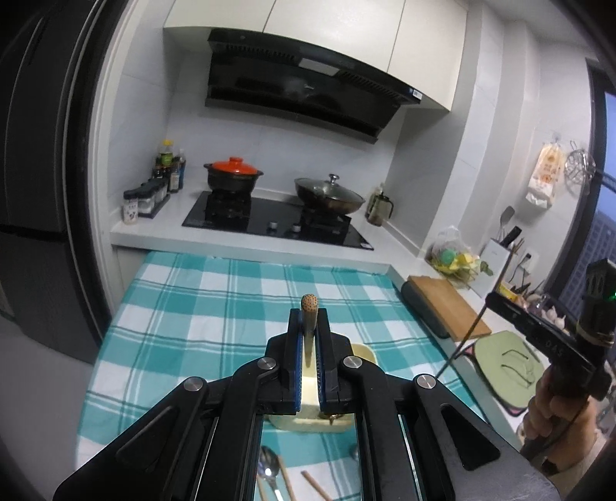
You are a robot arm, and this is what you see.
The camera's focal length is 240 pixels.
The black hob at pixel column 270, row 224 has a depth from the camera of 0.86m.
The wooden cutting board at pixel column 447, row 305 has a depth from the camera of 0.67m.
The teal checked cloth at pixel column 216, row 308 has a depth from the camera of 0.54m.
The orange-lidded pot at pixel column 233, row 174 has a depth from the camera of 0.82m.
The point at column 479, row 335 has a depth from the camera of 0.56m.
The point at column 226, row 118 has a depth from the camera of 0.98m.
